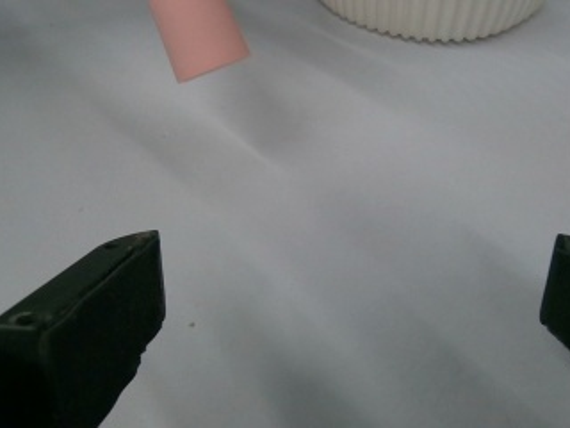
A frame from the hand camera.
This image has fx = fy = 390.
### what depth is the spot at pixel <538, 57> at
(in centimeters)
Roughly 19.0 cm.

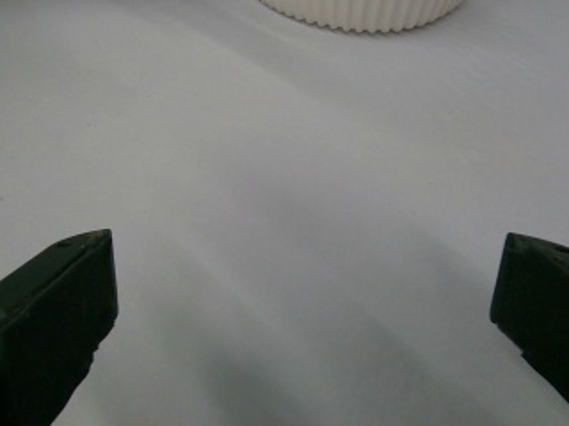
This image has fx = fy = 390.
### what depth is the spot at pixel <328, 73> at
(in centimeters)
Roughly 19.9 cm.

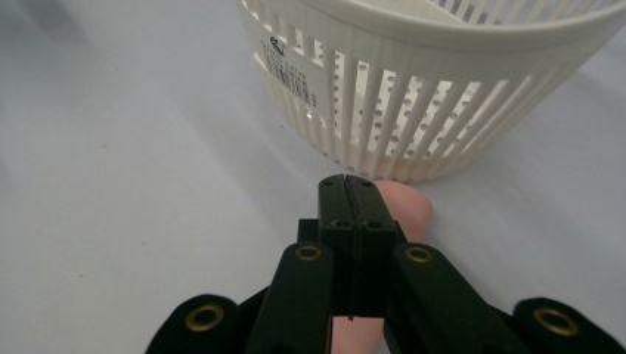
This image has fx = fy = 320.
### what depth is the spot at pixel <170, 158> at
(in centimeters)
Roughly 18.1 cm.

